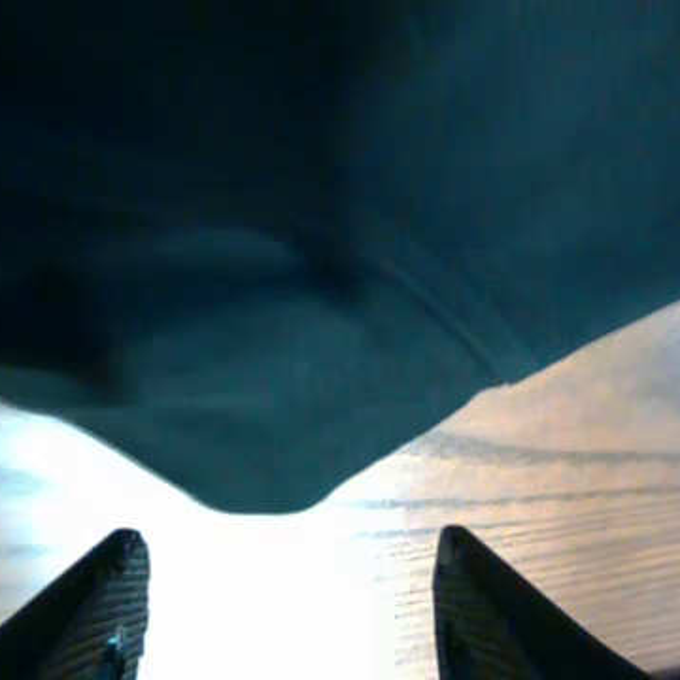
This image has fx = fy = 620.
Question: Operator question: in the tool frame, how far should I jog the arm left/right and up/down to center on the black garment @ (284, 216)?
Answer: Go 2 mm to the right and 38 mm up.

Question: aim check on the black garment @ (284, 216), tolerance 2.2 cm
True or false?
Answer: false

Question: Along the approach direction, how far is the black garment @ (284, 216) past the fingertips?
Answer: Something like 60 mm.

